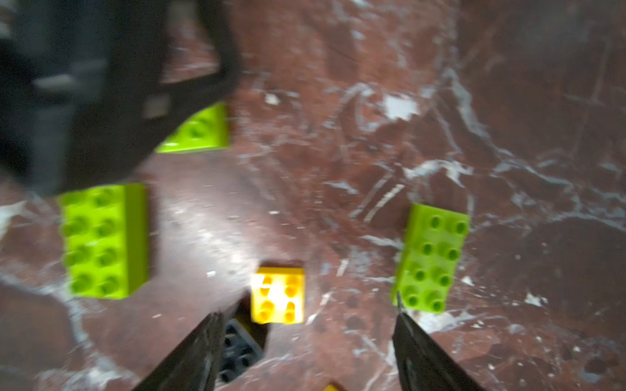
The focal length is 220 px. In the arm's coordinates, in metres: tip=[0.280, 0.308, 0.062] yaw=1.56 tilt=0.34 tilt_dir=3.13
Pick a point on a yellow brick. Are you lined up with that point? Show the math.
Yellow brick: pixel (277, 295)
Spot straight below the gripper: (308, 265)
Offset right in the image ≈ -0.019 m
Offset up in the image ≈ -0.014 m
Image right, in the arm's axes = (cos(yaw), sin(yaw)) = (cos(1.56), sin(1.56)) = (0.011, 1.000)
Image up, in the arm's axes = (-sin(yaw), cos(yaw)) = (-1.000, 0.011)
Move = offset right × image right + offset up × image up = -0.019 × (0.011, 1.000) + (-0.014) × (-1.000, 0.011) = (0.014, -0.019) m
Target = tip + move = (0.280, 0.308) + (0.014, -0.019) = (0.294, 0.289) m
Distance to move = √(0.014² + (-0.019)²) = 0.024 m
Lined up (within 0.02 m)? 0.024 ≥ 0.02, so no
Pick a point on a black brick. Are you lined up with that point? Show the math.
Black brick: pixel (239, 352)
Spot straight below the gripper: (308, 265)
Offset right in the image ≈ -0.042 m
Offset up in the image ≈ -0.044 m
Image right, in the arm's axes = (cos(yaw), sin(yaw)) = (cos(1.56), sin(1.56)) = (0.011, 1.000)
Image up, in the arm's axes = (-sin(yaw), cos(yaw)) = (-1.000, 0.011)
Move = offset right × image right + offset up × image up = -0.042 × (0.011, 1.000) + (-0.044) × (-1.000, 0.011) = (0.044, -0.042) m
Target = tip + move = (0.280, 0.308) + (0.044, -0.042) = (0.324, 0.266) m
Distance to move = √(0.044² + (-0.042)²) = 0.061 m
Lined up (within 0.02 m)? 0.061 ≥ 0.02, so no
